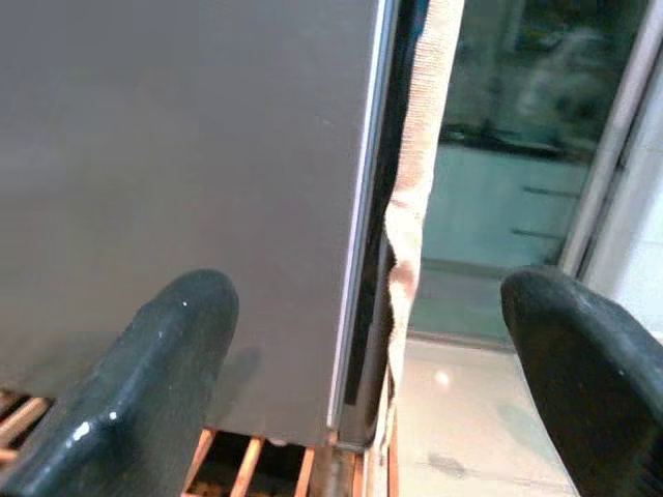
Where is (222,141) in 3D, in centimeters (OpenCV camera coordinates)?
(-6.9, -6.8, 26.0)

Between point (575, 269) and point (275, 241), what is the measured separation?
131.5cm

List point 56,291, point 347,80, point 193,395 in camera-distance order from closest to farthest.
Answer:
1. point 193,395
2. point 347,80
3. point 56,291

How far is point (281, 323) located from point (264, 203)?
0.089 meters

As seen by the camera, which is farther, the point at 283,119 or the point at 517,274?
the point at 283,119

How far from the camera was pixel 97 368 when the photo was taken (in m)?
0.062

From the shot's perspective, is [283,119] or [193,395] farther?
[283,119]

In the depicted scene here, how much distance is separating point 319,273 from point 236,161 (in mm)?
90

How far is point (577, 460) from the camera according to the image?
74 millimetres

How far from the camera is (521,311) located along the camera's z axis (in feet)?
0.298

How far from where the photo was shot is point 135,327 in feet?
0.227

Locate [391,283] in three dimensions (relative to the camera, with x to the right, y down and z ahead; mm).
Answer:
(33, 18, 249)

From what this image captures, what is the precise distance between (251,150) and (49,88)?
133 millimetres

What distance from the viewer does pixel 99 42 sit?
0.807 feet

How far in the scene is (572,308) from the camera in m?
0.077

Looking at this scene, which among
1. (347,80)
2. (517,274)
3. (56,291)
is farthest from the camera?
(56,291)

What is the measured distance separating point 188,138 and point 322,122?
0.086 metres

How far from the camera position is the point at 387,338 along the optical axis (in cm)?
30.1

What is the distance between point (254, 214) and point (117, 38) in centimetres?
12.9

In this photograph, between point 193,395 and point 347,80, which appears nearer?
point 193,395

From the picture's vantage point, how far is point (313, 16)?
0.224 m

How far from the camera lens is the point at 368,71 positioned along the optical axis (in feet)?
0.751

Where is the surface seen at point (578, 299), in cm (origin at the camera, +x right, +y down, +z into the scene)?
(4.5, 0.9, 7.7)
